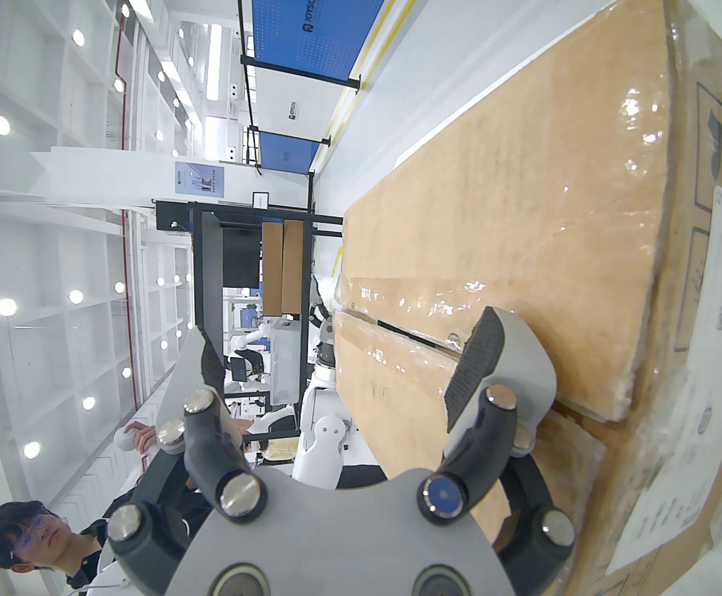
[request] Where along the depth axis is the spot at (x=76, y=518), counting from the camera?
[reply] 94.4 inches.
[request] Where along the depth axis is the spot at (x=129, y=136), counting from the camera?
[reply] 140.7 inches.
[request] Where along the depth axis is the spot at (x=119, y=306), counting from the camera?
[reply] 161.3 inches.
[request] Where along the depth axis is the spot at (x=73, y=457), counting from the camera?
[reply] 115.2 inches.
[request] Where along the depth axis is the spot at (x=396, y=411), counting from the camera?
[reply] 7.8 inches.
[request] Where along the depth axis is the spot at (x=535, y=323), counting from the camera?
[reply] 3.8 inches.
